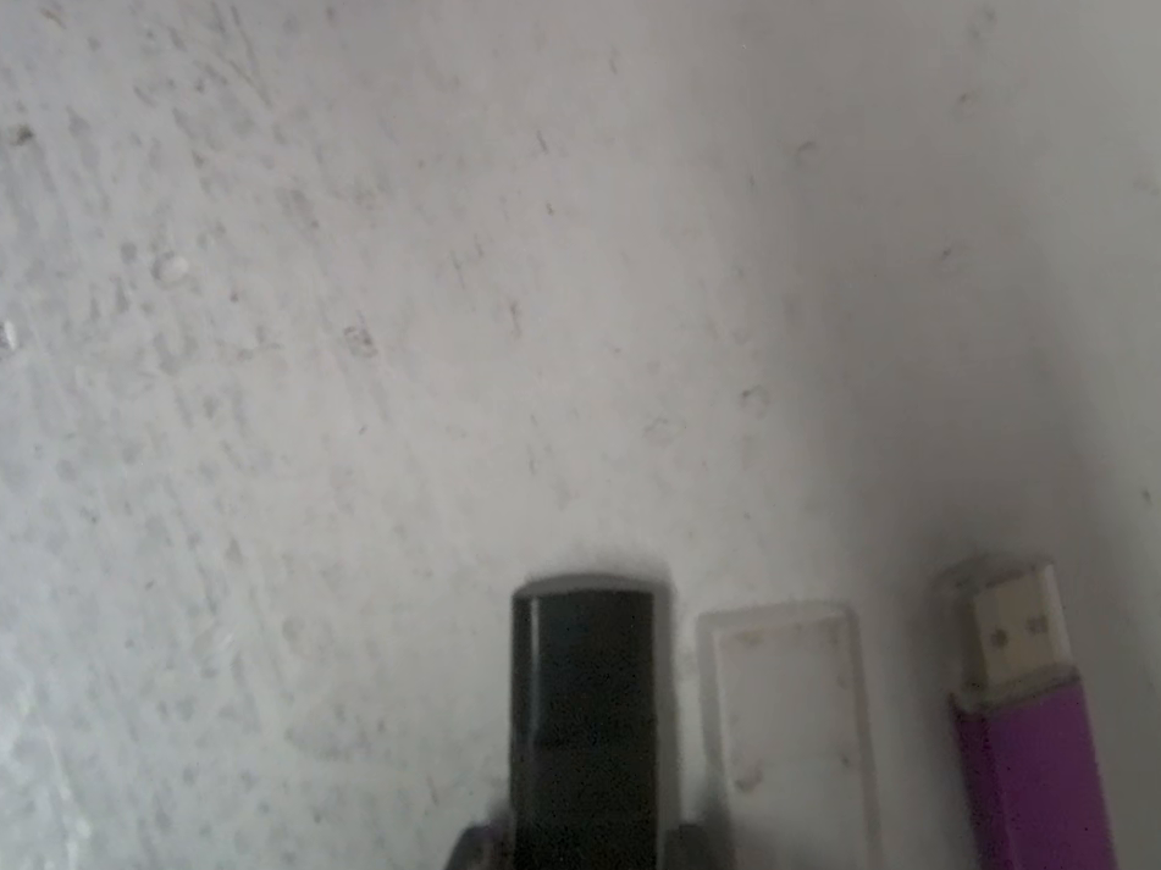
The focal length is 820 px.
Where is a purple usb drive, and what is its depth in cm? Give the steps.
Pixel: (1039, 791)
Edges: (961, 770), (1094, 744)
Apparent span = √((1094 − 961)² + (770 − 744)²) = 136 px
Real span ≈ 1.8 cm
Distance = focal length × real span ÷ apparent span = 820 × 1.8 ÷ 136 = 10.9 cm
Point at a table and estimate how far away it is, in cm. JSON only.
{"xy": [56, 248], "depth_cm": 9.0}
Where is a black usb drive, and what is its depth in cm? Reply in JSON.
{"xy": [581, 681], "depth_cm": 9.4}
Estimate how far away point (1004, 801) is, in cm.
10.7
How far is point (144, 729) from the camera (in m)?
0.091
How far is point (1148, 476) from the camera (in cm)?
12.3
